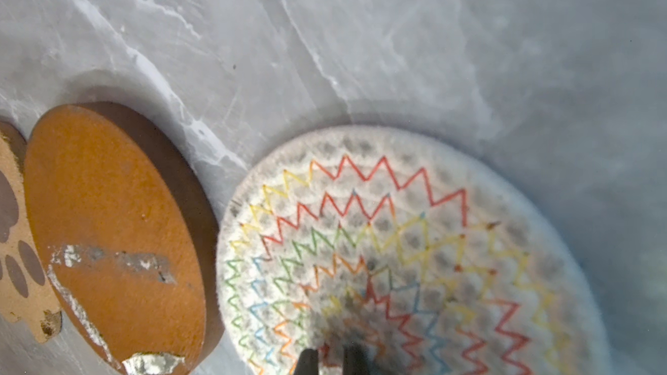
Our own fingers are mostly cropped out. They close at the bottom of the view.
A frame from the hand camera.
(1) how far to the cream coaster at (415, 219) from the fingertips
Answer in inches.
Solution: 1.9 inches
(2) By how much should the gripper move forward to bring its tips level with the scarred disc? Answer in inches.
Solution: 1.6 inches
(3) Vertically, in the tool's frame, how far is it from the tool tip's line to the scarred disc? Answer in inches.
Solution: Up by 0.5 inches
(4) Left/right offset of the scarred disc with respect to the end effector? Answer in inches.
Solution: Left by 3.2 inches
